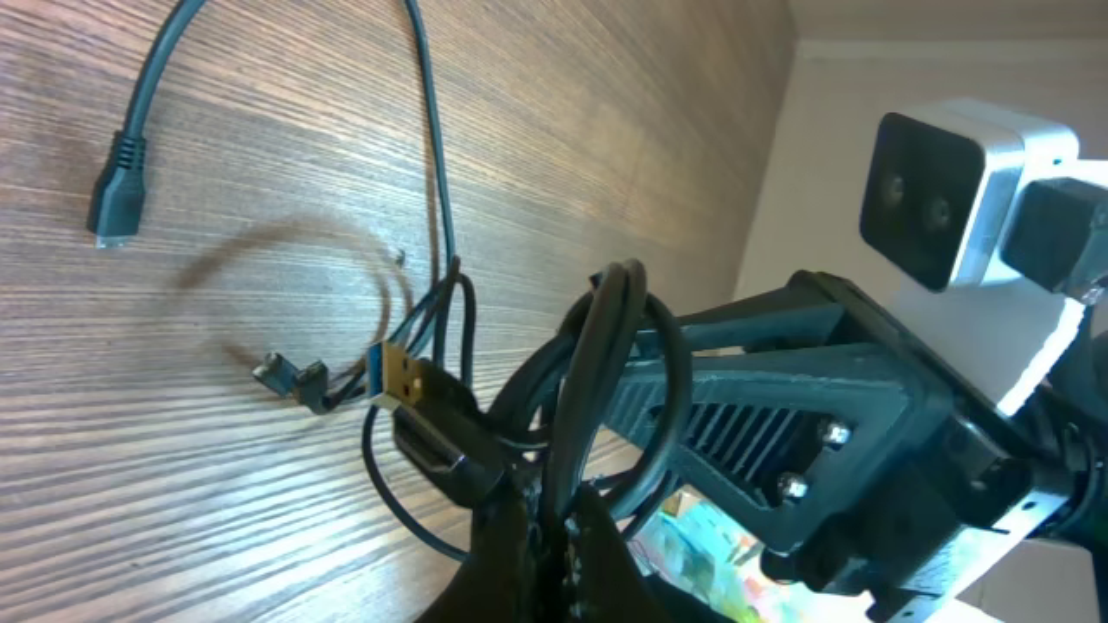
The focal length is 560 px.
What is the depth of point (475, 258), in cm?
38.9
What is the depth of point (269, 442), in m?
0.29
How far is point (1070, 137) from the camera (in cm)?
12.7
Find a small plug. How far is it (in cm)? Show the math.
Position in the image: (122, 184)
Endpoints: (108, 246), (130, 138)
Span in pixels = √((130 − 108)² + (246 − 138)²) = 110 px
True span ≈ 4.2 cm
Depth = focal length × true span ÷ span in pixels = 560 × 4.2 ÷ 110 = 21.4 cm
